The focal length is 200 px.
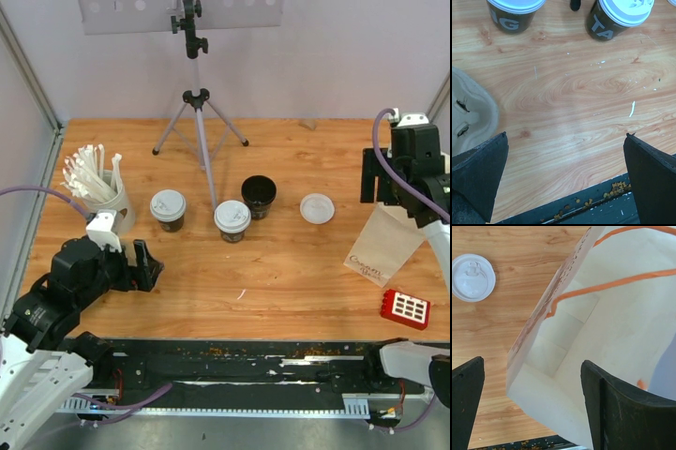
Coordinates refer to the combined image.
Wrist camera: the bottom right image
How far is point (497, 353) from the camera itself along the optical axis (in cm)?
40.6

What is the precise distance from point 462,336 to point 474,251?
175 mm

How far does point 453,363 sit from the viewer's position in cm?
38.5

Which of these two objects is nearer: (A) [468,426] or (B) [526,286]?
(A) [468,426]

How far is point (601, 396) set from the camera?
3.89 inches

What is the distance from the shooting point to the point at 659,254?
235mm

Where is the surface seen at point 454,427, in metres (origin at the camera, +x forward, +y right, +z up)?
(0.093, -0.054, -0.044)

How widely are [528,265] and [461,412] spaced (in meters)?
0.367

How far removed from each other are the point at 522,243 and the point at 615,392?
1.328 feet

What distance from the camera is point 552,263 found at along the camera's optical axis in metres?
0.426

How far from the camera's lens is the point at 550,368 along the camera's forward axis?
43.5cm

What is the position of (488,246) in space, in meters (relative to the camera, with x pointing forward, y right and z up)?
(0.391, -0.154, 0.187)

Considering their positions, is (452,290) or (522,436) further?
(522,436)

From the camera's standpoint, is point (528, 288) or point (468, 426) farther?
point (528, 288)

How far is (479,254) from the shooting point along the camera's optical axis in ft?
1.270

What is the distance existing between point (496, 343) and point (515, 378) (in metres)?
0.276

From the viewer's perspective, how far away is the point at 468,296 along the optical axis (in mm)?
380
